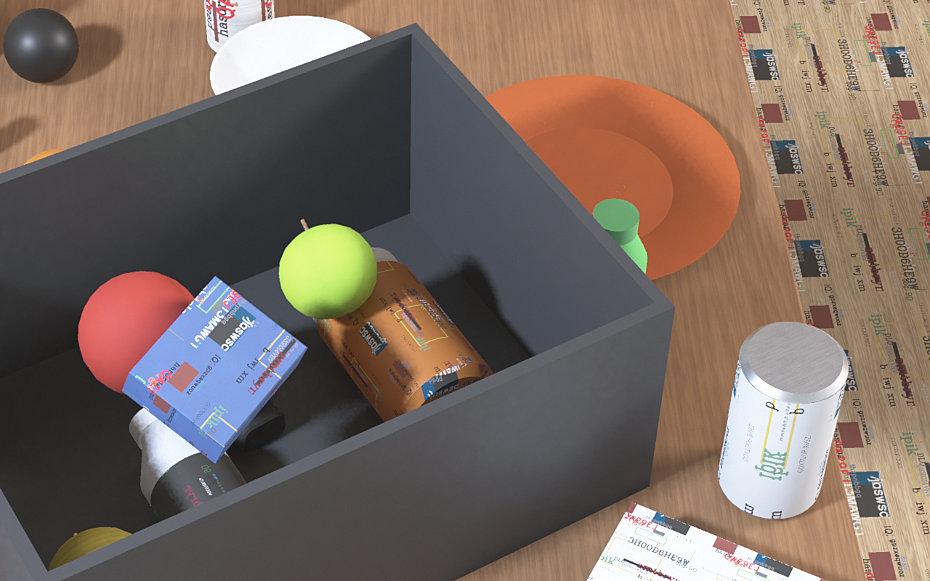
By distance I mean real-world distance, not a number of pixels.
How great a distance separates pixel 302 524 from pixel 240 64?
52.7cm

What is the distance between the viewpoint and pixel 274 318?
1.433 metres

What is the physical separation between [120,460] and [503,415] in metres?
0.287

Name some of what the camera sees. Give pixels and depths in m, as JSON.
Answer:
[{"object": "ball", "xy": [41, 45], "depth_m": 1.558}, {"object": "can", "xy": [782, 419], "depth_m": 1.253}]

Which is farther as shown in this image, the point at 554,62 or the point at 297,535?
the point at 554,62

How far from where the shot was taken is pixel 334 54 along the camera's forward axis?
1369 mm

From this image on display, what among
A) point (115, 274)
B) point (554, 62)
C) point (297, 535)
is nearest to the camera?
point (297, 535)

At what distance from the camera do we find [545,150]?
155.5cm

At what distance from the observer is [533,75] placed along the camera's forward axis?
162.0cm

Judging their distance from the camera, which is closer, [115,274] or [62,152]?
[62,152]

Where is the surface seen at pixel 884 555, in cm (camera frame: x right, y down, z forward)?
(48.1, 30.4, 238.9)

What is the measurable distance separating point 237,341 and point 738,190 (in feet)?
1.505

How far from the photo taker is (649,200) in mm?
1521

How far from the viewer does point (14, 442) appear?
1352 millimetres

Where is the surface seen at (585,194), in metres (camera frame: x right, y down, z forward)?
(0.088, -0.070, 1.524)

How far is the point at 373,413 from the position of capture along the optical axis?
54.18 inches

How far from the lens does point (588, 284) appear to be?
1.291 m

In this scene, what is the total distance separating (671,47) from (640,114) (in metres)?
0.098
